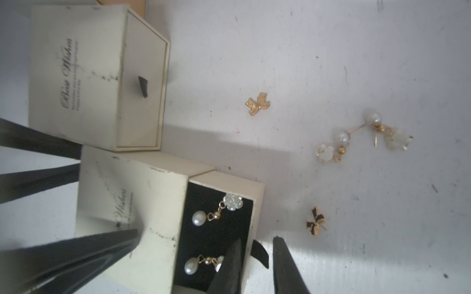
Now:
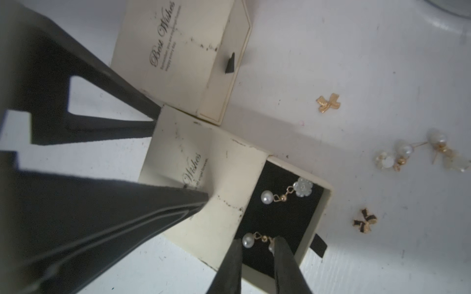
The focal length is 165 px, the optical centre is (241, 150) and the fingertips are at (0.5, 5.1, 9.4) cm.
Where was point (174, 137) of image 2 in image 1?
[98, 176]
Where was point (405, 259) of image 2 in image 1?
[366, 255]
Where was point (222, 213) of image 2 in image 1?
[157, 245]
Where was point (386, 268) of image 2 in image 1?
[350, 267]
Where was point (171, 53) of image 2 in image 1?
[78, 91]
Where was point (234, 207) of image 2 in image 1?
[166, 237]
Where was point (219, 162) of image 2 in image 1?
[144, 194]
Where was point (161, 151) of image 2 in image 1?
[90, 193]
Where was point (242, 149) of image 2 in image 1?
[162, 176]
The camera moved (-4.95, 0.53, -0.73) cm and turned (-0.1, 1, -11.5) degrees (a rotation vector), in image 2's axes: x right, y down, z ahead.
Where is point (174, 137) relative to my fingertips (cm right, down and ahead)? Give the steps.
Match in image 1: (98, 176)
Lens distortion: small
Corrected for the turn = (98, 176) rotated by (0.1, -1, 11.5) degrees = (91, 146)
Parallax in x = 91 - 174 = -83 px
Pixels from centre = 91 - 241 = -150 px
Depth = (focal length * move right - pixels from centre * move ahead) / parallax = (165 * (-4.95) - (-150) * (-0.73)) / (-83) = (-816.75 - 109.5) / (-83) = -926.25 / (-83) = 11.2 cm
Right of the camera = (x - centre x) * depth / focal length = (174 - 241) * 11.2 / 165 = -4.5 cm
Down from the camera = (y - centre y) * depth / focal length = (137 - 150) * 11.2 / 165 = -0.9 cm
From the fingertips = (right, down, depth) - fingertips = (-4.5, -0.9, 11.2) - (0.5, 5.1, 9.4) = (-5.0, -6.0, 1.8) cm
Between the fingers? no
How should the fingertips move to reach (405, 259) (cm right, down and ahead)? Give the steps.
Match in image 1: (366, 255)
Lens distortion: small
Corrected for the turn = (366, 255) rotated by (0.1, -1, 11.5) degrees = (338, 276)
Parallax in x = 338 - 405 = -67 px
Pixels from centre = 338 - 241 = 97 px
Depth = (focal length * move right - pixels from centre * move ahead) / parallax = (165 * (-4.95) - 97 * (-0.73)) / (-67) = (-816.75 - (-70.81)) / (-67) = -745.94 / (-67) = 11.1 cm
Right of the camera: about 11.1 cm
Down from the camera: about 6.9 cm
From the fingertips = (right, down, depth) - fingertips = (11.1, 6.9, 11.1) - (0.5, 5.1, 9.4) = (10.6, 1.8, 1.7) cm
Between the fingers? no
